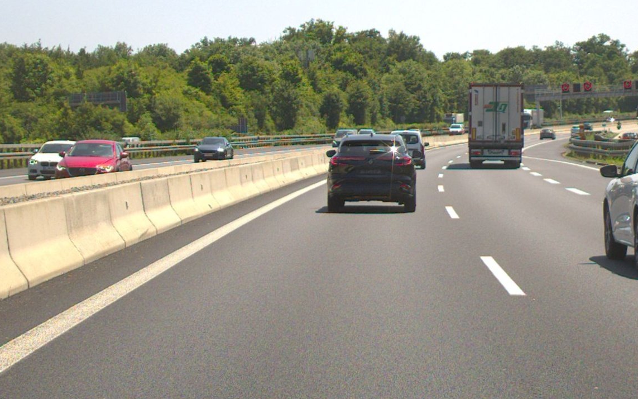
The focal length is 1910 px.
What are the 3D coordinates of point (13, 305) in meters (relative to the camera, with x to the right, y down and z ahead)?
(-2.70, 0.94, 17.06)

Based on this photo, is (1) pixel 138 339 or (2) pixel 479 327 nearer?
(1) pixel 138 339

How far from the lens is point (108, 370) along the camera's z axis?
12.3 meters

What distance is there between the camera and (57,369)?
1271cm

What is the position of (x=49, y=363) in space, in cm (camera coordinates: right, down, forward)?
(-178, 108, 1276)

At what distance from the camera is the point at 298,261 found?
76.0ft

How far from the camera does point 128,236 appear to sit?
25069mm

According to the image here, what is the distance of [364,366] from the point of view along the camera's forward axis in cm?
1279

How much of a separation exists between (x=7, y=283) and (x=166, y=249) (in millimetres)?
7944

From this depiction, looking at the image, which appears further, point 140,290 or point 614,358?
point 140,290

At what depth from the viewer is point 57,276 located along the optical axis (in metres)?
19.7

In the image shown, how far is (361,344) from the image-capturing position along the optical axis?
14.1m

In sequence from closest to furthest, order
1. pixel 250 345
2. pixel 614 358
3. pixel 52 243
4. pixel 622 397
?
pixel 622 397 → pixel 614 358 → pixel 250 345 → pixel 52 243

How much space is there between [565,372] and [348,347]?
7.20 ft

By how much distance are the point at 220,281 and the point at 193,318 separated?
3.87 metres

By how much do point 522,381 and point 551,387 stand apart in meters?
0.22

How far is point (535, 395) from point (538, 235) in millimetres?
18228

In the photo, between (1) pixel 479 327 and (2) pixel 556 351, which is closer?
(2) pixel 556 351

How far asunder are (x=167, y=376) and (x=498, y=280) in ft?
28.3

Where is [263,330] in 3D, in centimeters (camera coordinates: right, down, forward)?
(-44, 102, 1507)

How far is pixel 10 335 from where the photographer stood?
14697mm

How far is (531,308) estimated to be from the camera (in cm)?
1717

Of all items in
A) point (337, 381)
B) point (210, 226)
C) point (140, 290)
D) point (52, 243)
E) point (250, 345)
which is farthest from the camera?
point (210, 226)
